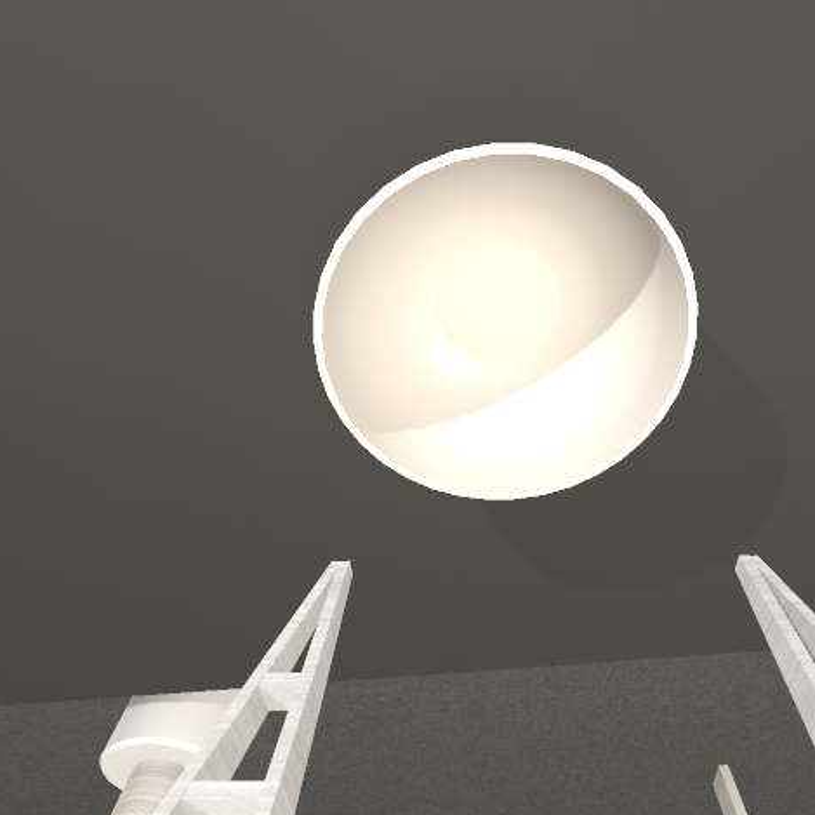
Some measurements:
1. Checking alignment with the spot at pixel 628,112: does the arm go left or right? Use a full sentence.
In this image, the spot at pixel 628,112 sits on the gripper's right.
2. does the bowl located at 504,320 fall within 8 cm of gripper tips
Return a boolean.
false
3. how far forward must the claw go to be level with the spot at pixel 628,112
(in centimeters) Use a full sentence.
The fingertips would draw even with the spot at pixel 628,112 after a forward move of 15.6 cm.
4. Robot self-check: advance 9.6 cm in gripper direction; still short of the spot at pixel 527,609? Return a boolean.
true
